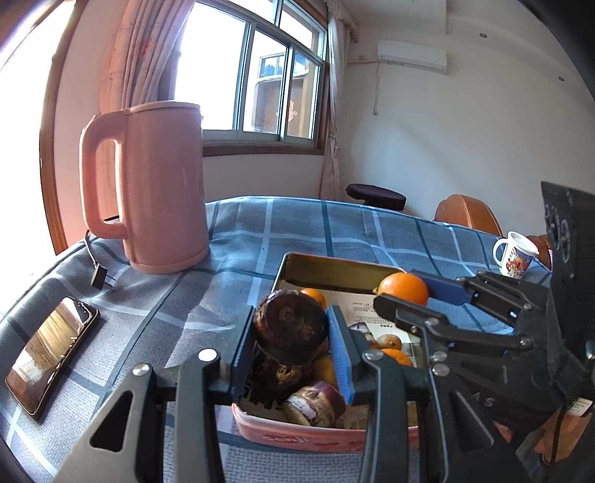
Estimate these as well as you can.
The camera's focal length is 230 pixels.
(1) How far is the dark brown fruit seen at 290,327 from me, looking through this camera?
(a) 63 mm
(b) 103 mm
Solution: (b) 103 mm
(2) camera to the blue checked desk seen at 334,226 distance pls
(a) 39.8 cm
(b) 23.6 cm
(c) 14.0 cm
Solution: (a) 39.8 cm
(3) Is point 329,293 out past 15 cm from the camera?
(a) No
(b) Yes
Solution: (b) Yes
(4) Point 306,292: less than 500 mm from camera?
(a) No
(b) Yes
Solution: (b) Yes
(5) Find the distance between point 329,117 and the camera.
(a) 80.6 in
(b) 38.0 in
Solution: (a) 80.6 in
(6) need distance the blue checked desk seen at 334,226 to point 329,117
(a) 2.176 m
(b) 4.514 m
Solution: (a) 2.176 m
